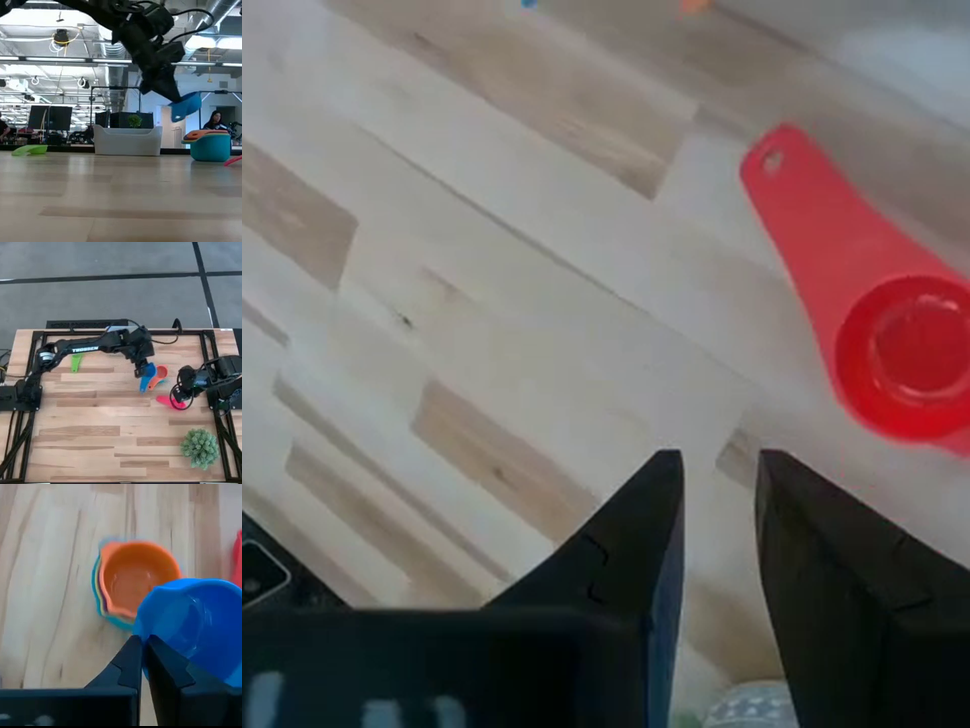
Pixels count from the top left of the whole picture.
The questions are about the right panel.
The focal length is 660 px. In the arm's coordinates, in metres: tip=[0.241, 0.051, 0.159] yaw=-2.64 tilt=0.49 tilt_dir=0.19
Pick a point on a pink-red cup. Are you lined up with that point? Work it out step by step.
Pink-red cup: pixel (916, 354)
Spot straight below the gripper: (878, 338)
Error right in the image ≈ 0.013 m
Error up in the image ≈ -0.006 m
Image right, in the arm's axes = (cos(yaw), sin(yaw)) = (cos(-2.64), sin(-2.64)) = (-0.877, -0.481)
Image up, in the arm's axes = (-sin(yaw), cos(yaw)) = (0.481, -0.877)
Move = error right × image right + error up × image up = 0.013 × (-0.877, -0.481) + (-0.006) × (0.481, -0.877) = (-0.014, -0.001) m
Goal = tip + move = (0.241, 0.051) + (-0.014, -0.001) = (0.227, 0.050) m
Distance to move = √((-0.014)² + (-0.001)²) = 0.014 m
Lined up (within 0.02 m)? 0.014 < 0.02, so yes
